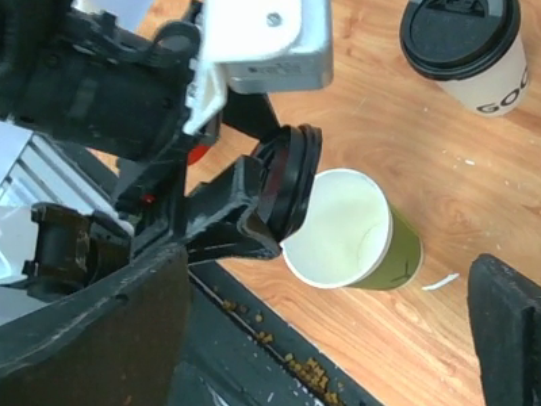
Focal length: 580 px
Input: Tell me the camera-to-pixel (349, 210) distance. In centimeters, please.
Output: 44.8
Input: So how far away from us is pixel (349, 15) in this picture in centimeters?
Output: 60.8
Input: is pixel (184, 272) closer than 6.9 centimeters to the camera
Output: No
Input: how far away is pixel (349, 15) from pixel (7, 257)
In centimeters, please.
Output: 39.9
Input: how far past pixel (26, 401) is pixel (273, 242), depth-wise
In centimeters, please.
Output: 24.7
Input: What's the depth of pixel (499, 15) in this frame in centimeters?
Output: 37.6
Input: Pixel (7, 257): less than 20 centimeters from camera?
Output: No
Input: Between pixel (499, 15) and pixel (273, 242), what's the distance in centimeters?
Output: 22.0
